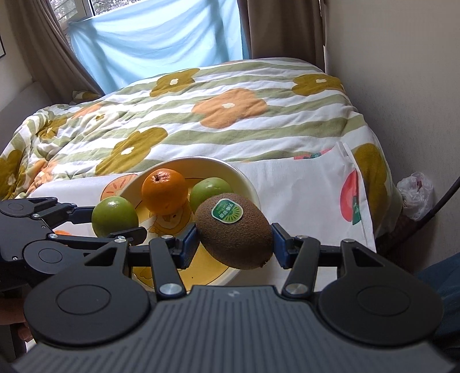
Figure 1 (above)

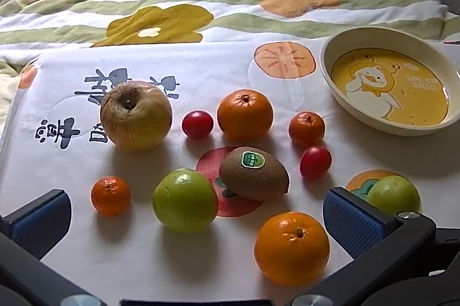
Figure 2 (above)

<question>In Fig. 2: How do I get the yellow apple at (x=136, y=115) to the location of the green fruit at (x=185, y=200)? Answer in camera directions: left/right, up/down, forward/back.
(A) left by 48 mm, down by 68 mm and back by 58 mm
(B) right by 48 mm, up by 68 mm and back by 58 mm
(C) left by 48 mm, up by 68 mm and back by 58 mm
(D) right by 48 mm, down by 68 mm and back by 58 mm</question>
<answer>(D) right by 48 mm, down by 68 mm and back by 58 mm</answer>
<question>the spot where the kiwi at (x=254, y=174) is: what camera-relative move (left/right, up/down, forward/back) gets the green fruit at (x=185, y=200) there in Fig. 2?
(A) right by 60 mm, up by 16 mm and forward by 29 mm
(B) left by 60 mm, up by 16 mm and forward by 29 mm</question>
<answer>(A) right by 60 mm, up by 16 mm and forward by 29 mm</answer>
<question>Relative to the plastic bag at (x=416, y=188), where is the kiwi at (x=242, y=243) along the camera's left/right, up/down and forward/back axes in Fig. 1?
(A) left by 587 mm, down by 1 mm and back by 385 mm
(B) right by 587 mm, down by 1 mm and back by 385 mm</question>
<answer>(A) left by 587 mm, down by 1 mm and back by 385 mm</answer>
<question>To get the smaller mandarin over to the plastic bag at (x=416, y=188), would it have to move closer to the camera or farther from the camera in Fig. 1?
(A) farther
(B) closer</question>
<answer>(A) farther</answer>
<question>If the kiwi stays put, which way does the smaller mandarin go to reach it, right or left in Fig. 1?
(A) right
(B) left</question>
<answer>(A) right</answer>
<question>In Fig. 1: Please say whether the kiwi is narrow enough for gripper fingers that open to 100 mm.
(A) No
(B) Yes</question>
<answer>(B) Yes</answer>
